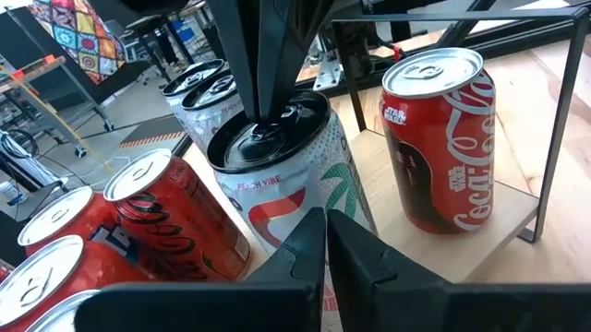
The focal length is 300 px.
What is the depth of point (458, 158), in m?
0.173
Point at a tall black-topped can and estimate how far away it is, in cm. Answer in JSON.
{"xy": [282, 162], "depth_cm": 11.2}
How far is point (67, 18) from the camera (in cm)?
449.1
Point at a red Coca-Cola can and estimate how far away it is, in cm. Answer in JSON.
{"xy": [438, 96], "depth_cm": 15.6}
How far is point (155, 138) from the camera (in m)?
3.111
